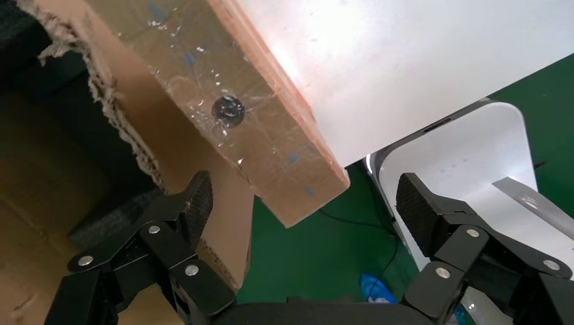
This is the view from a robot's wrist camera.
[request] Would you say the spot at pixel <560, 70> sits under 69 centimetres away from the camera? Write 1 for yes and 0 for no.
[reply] 0
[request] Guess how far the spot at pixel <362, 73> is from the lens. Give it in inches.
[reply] Close to 16.5 inches.
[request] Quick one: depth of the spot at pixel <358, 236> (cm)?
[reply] Roughly 149.7 centimetres.
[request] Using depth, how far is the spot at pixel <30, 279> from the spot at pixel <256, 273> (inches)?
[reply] The distance is about 50.9 inches.
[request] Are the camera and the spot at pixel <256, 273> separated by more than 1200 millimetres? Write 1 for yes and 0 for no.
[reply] 1
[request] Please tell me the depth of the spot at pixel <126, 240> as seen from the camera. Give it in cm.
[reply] Depth: 10.4 centimetres.
